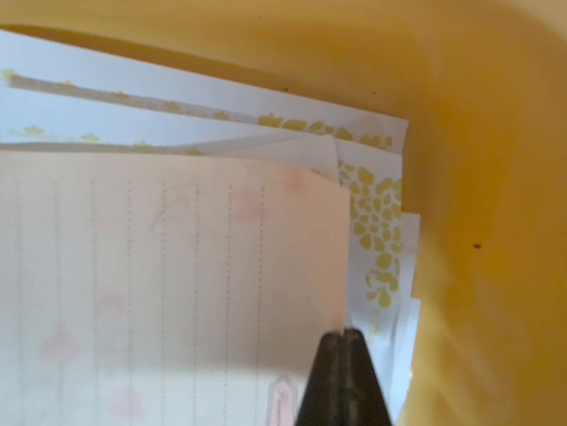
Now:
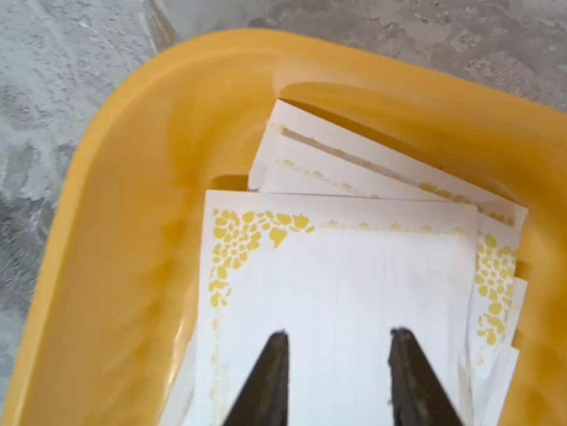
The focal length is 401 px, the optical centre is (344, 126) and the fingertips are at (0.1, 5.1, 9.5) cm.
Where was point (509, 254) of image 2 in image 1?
[391, 188]
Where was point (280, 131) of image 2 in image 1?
[6, 82]
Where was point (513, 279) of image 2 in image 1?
[401, 218]
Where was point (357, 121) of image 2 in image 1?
[138, 40]
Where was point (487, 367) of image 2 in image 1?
[386, 334]
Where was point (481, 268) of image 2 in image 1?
[359, 214]
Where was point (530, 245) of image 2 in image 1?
[415, 169]
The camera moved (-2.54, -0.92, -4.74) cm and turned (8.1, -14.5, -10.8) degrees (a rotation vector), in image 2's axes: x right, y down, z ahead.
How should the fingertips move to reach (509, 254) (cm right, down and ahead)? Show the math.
Match in image 1: (391, 188)
Lens distortion: small
Without the rotation = (391, 188) rotated by (-8.1, 14.5, 10.8) degrees = (483, 272)
Disparity in x = 483 - 509 = -26 px
Pixels from centre = 483 - 344 = 139 px
Depth = (focal length * move right - pixels from centre * move ahead) / disparity = (401 * (-2.54) - 139 * (-4.74)) / (-26) = (-1018.54 - (-658.86)) / (-26) = -359.68 / (-26) = 13.8 cm
Right of the camera: about 5.7 cm
Down from the camera: about 4.1 cm
From the fingertips = (right, down, depth) - fingertips = (5.7, 4.1, 13.8) - (0.1, 5.1, 9.5) = (5.6, -1.0, 4.3) cm
Between the fingers? no
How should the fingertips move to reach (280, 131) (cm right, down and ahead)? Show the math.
Match in image 1: (6, 82)
Lens distortion: small
Without the rotation = (6, 82) rotated by (-8.1, 14.5, 10.8) degrees = (161, 97)
Disparity in x = 161 - 280 = -119 px
Pixels from centre = 161 - 344 = -183 px
Depth = (focal length * move right - pixels from centre * move ahead) / disparity = (401 * (-2.54) - (-183) * (-4.74)) / (-119) = (-1018.54 - 867.42) / (-119) = -1885.96 / (-119) = 15.8 cm
Right of the camera = (x - centre x) * depth / focal length = (280 - 344) * 15.8 / 401 = -2.5 cm
Down from the camera = (y - centre y) * depth / focal length = (131 - 126) * 15.8 / 401 = 0.2 cm
From the fingertips = (right, down, depth) - fingertips = (-2.5, 0.2, 15.8) - (0.1, 5.1, 9.5) = (-2.6, -4.9, 6.3) cm
Between the fingers? no
